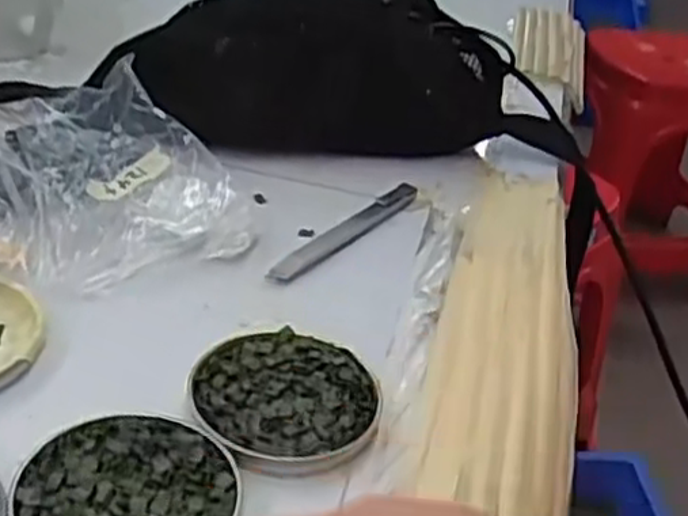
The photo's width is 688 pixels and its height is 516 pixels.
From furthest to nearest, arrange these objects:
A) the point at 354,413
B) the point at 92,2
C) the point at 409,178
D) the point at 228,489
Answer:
the point at 92,2, the point at 409,178, the point at 354,413, the point at 228,489

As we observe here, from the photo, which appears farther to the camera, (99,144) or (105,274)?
(99,144)

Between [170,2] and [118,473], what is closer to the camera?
[118,473]

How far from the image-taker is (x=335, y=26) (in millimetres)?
572

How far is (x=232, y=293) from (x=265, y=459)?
0.118 meters

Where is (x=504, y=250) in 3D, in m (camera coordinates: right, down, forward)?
(0.089, -0.004, 0.507)

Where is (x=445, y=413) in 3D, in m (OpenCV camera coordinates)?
(0.044, 0.067, 0.391)

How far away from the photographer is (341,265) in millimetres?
472

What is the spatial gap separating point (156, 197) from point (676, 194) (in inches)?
81.42

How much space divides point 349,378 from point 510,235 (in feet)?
0.601

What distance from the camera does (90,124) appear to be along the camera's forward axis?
50.9cm

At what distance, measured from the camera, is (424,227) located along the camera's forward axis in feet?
1.725

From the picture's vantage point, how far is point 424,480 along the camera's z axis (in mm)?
359

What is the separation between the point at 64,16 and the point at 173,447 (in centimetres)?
43.5

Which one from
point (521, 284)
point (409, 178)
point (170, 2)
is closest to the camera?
point (521, 284)

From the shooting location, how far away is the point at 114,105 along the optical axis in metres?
0.510

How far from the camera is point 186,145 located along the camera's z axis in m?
0.490

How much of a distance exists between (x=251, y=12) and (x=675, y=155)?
69.89 inches

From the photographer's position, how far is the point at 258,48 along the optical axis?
59.4 cm

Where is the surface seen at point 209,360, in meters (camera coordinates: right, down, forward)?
(-0.058, 0.044, 0.388)

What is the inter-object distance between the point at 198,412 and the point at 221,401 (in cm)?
1.3

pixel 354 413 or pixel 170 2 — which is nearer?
pixel 354 413

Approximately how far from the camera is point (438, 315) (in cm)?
44.4
